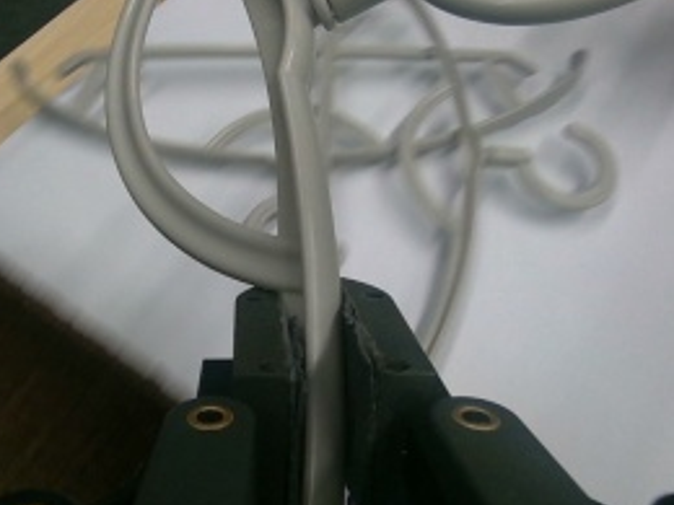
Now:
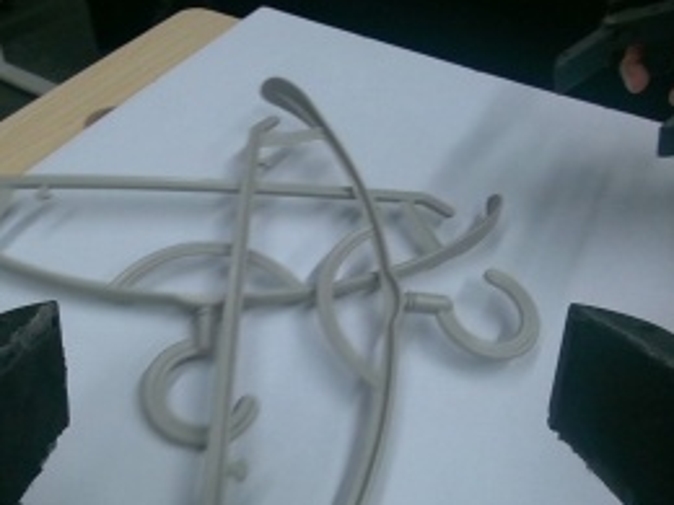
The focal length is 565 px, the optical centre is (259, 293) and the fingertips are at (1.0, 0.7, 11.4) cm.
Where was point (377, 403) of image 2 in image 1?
[456, 248]
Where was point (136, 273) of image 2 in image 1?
[227, 136]
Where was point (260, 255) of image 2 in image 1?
[342, 117]
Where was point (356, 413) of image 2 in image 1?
[436, 257]
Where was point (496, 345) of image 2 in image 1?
[573, 196]
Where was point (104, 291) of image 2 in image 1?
[200, 154]
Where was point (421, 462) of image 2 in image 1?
[496, 299]
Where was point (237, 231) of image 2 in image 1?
[319, 95]
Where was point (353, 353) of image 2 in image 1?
[434, 205]
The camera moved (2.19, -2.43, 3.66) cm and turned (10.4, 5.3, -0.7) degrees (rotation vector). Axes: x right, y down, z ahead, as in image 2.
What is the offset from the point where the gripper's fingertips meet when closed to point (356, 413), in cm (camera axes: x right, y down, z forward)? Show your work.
Match in image 1: (436, 257)
Lens distortion: small
Corrected for the turn = (436, 257) rotated by (-10.4, -5.3, 0.7) degrees = (381, 361)
Disparity in y = 361 − 413 = -52 px
Pixels from centre = 361 − 293 = 68 px
Depth = (focal length × move down − pixels from centre × move ahead) ÷ disparity = (565 × (-2.43) − 68 × 3.66) ÷ (-52) = (-1372.95 − 248.88) ÷ (-52) = -1621.83 ÷ (-52) = 31.2 cm
Right of the camera = (x − centre x) × depth ÷ focal length = (356 − 259) × 31.2 ÷ 565 = 5.4 cm
Down from the camera = (y − centre y) × depth ÷ focal length = (413 − 293) × 31.2 ÷ 565 = 6.6 cm
Offset = (right, down, depth) − fingertips = (5.4, 6.6, 31.2) − (1.0, 0.7, 11.4) = (4.4, 5.9, 19.8) cm
Would closing now pinch that exact spot? no
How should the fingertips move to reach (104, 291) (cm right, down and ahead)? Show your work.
Match in image 1: (200, 154)
Lens distortion: small
Corrected for the turn = (200, 154) rotated by (-10.4, -5.3, 0.7) degrees = (150, 257)
Disparity in x = 150 − 104 = 46 px
Pixels from centre = 150 − 259 = -109 px
Depth = (focal length × move right − pixels from centre × move ahead) ÷ disparity = (565 × 2.19 − (-109) × 3.66) ÷ 46 = (1237.35 − (-398.94)) ÷ 46 = 1636.29 ÷ 46 = 35.6 cm
Right of the camera = (x − centre x) × depth ÷ focal length = (104 − 259) × 35.6 ÷ 565 = -9.8 cm
Down from the camera = (y − centre y) × depth ÷ focal length = (291 − 293) × 35.6 ÷ 565 = -0.1 cm
Offset = (right, down, depth) − fingertips = (-9.8, -0.1, 35.6) − (1.0, 0.7, 11.4) = (-10.8, -0.8, 24.2) cm
Would closing now pinch that exact spot? no
